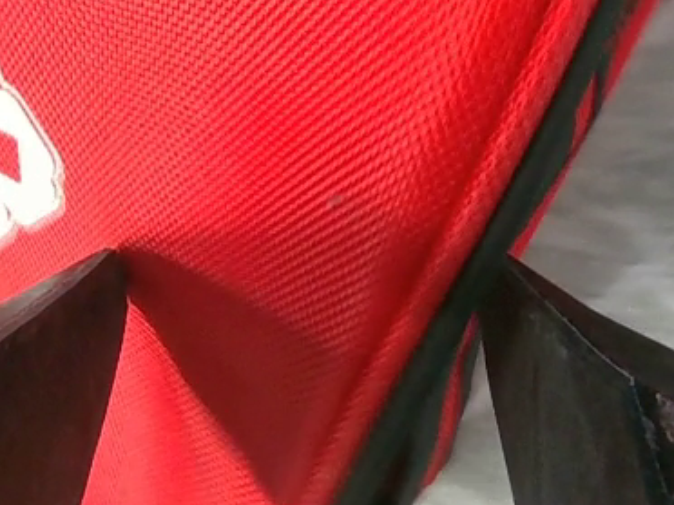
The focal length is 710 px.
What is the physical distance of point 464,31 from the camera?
0.317 feet

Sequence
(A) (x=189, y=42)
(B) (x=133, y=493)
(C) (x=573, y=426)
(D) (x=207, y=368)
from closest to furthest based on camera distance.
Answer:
1. (C) (x=573, y=426)
2. (A) (x=189, y=42)
3. (D) (x=207, y=368)
4. (B) (x=133, y=493)

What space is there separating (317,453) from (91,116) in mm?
77

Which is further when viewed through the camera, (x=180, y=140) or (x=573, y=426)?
(x=180, y=140)

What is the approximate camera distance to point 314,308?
0.124 meters

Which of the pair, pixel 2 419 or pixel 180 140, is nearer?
pixel 2 419

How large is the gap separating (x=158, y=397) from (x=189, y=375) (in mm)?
13

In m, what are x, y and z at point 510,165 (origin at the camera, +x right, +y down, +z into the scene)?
(0.025, -0.013, 0.104)

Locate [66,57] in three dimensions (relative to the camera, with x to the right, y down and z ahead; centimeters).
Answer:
(-5.3, -3.8, 13.5)

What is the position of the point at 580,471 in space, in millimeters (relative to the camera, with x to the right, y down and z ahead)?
(30, 27, 92)

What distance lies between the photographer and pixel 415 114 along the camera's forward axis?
4.07 inches

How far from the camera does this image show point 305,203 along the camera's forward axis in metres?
0.118

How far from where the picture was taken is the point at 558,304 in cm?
11.2

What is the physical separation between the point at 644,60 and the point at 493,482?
0.458 ft

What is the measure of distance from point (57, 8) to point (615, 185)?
0.135m

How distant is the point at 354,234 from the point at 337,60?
28 mm

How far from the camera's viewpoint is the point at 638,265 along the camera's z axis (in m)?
0.182

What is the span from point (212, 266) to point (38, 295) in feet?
0.103

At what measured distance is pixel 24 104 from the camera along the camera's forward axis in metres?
0.146

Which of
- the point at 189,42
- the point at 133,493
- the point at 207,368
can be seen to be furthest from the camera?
the point at 133,493

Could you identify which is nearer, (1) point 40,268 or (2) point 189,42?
(2) point 189,42

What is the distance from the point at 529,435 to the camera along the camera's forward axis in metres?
0.114

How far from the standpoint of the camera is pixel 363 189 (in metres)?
0.111
